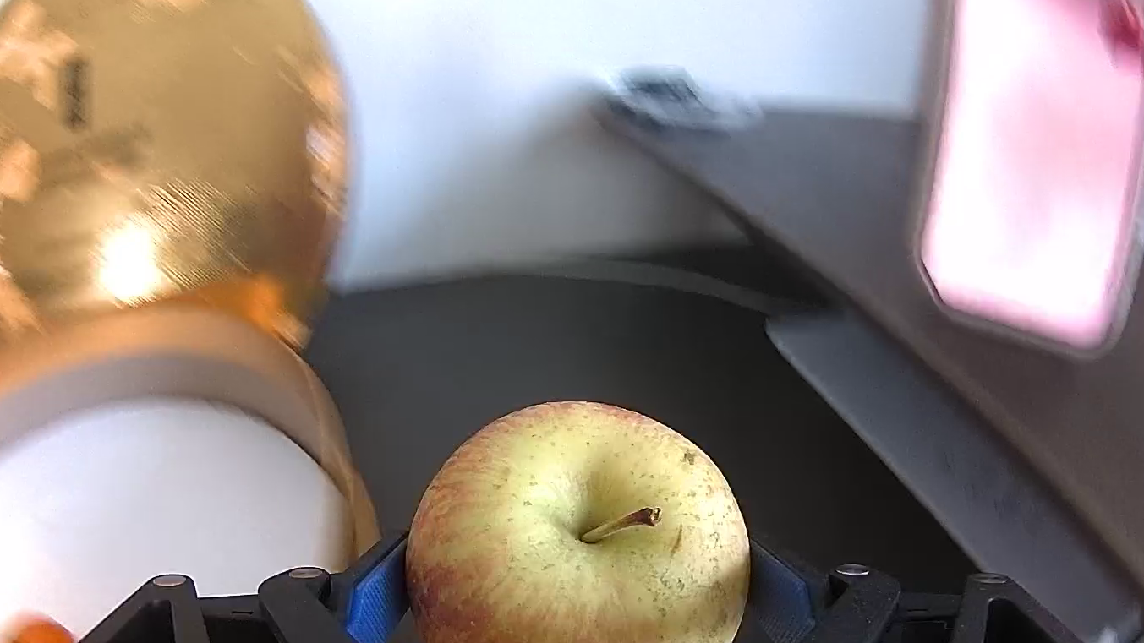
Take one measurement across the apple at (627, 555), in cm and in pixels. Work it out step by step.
Real size ≈ 6.7 cm
Edges: (406, 555), (748, 555)
Size in the image = 748 - 406 = 342 px
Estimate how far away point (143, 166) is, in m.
0.290
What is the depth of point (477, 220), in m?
0.483
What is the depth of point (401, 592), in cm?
11.5
